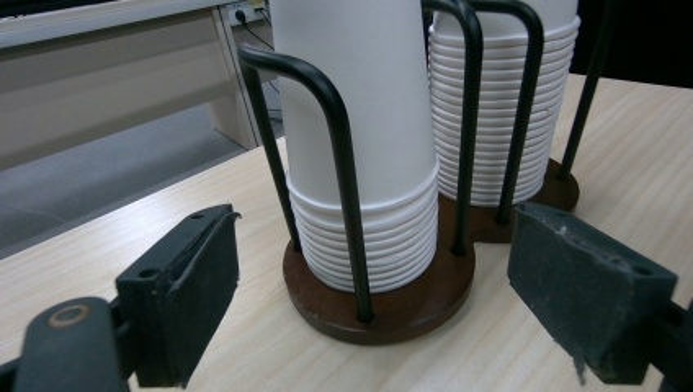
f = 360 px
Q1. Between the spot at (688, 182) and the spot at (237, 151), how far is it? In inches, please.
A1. 65.8

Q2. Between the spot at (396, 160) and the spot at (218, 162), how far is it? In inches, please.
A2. 64.4

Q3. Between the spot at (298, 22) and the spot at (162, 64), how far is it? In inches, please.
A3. 57.5

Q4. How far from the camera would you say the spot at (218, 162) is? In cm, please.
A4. 164.9

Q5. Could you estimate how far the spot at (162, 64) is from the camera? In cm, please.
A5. 133.3

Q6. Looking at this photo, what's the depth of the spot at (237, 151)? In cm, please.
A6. 171.2

